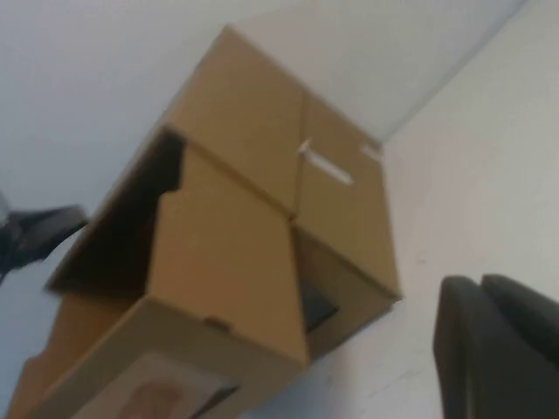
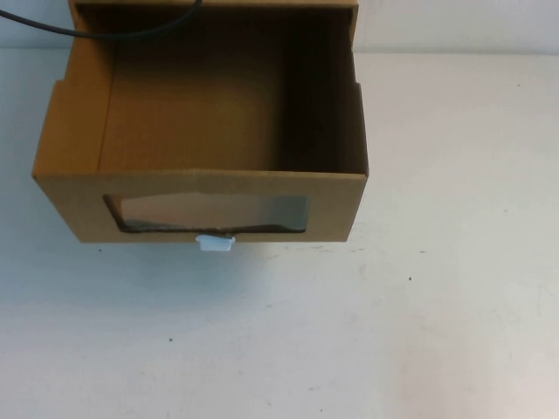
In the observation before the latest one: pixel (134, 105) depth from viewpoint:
87.6 cm
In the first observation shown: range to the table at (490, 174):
56.1 cm
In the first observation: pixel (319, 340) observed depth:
60.2 cm
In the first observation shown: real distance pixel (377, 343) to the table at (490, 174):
21.5 cm
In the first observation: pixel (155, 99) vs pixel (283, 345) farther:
Pixel (155, 99)
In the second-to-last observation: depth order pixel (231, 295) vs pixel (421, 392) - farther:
Pixel (421, 392)
